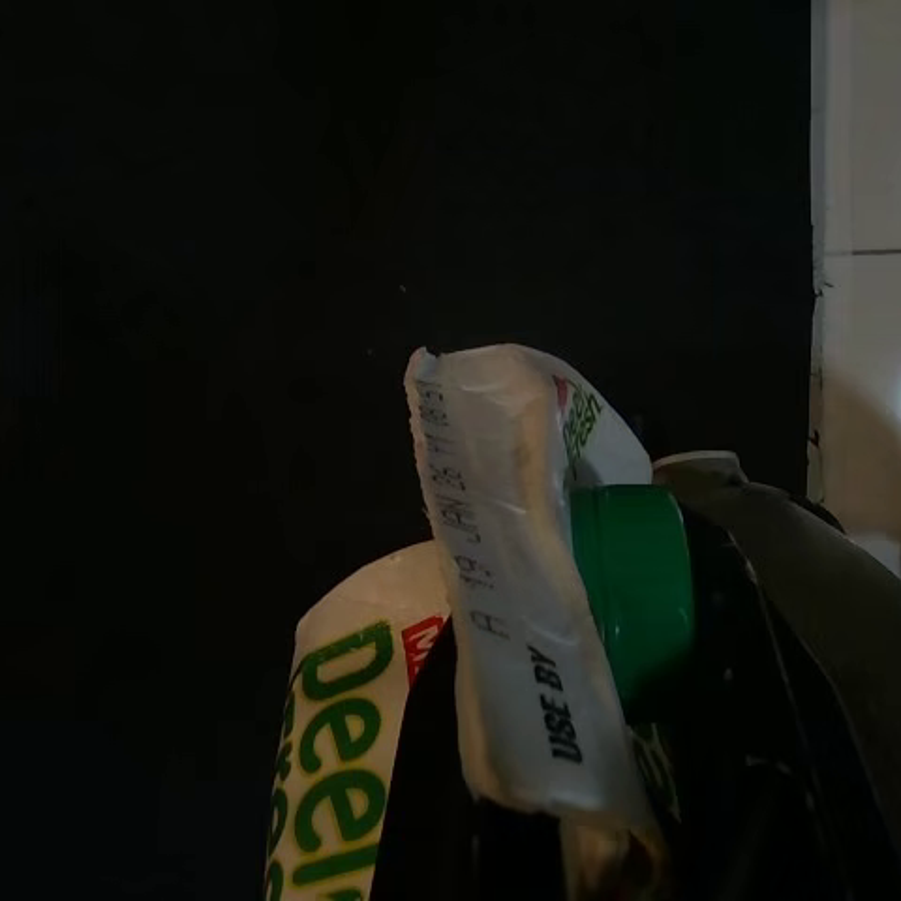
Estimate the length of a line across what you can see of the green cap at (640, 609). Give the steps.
Real size ≈ 2.5 cm
Edge pixels: (621, 485), (655, 705)
Apparent size = √((655 − 621)² + (705 − 485)²) = 223 px
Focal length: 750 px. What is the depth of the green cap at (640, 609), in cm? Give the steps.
Depth = focal length × real size ÷ apparent size = 750 × 2.5 ÷ 223 = 8.4 cm
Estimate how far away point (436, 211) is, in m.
0.584
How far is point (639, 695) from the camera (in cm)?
7.9
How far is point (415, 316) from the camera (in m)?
0.591
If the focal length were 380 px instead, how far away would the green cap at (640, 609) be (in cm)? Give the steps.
Depth = focal length × real size ÷ apparent size = 380 × 2.5 ÷ 223 = 4.3 cm
